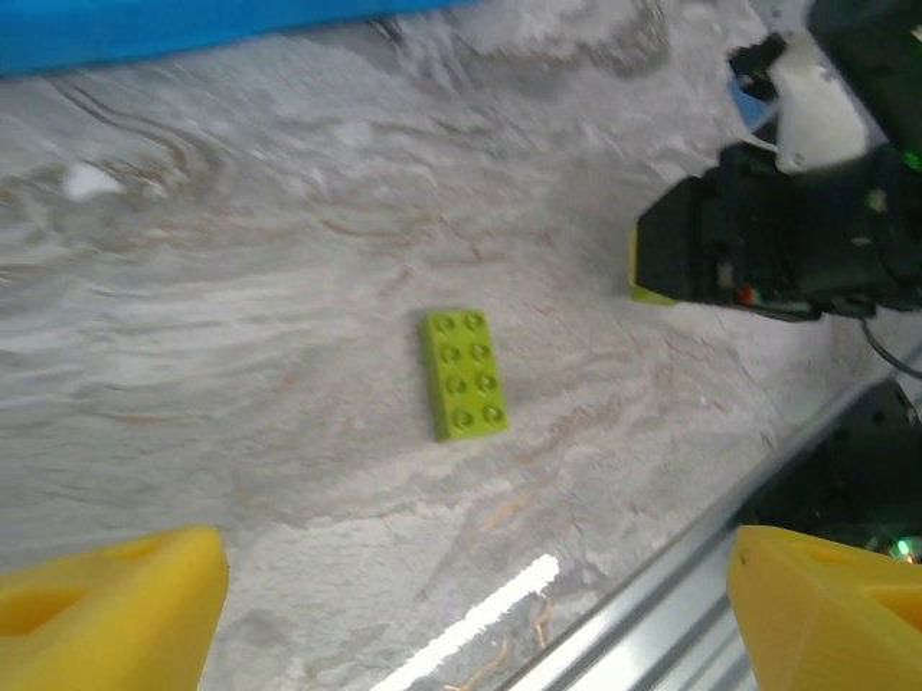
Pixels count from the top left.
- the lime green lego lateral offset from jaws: left: 0.3 cm
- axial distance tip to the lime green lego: 16.5 cm
